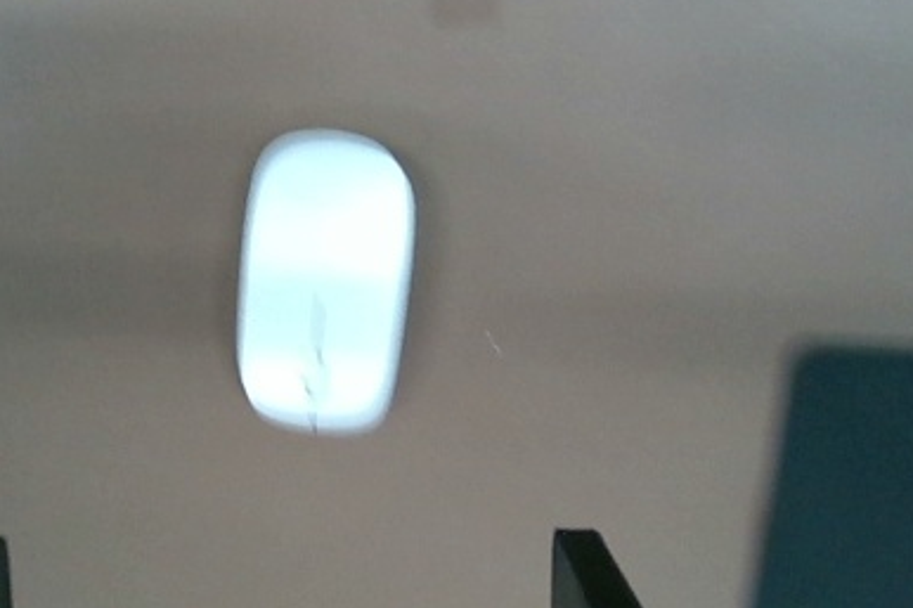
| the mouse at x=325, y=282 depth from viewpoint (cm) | 34.4 |
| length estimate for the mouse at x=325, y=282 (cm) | 11.8 |
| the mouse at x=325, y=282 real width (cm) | 6.5 |
